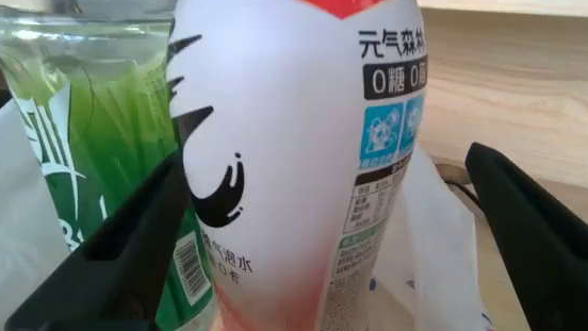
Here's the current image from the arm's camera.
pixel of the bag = x=437, y=257
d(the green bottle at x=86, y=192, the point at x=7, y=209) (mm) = 76
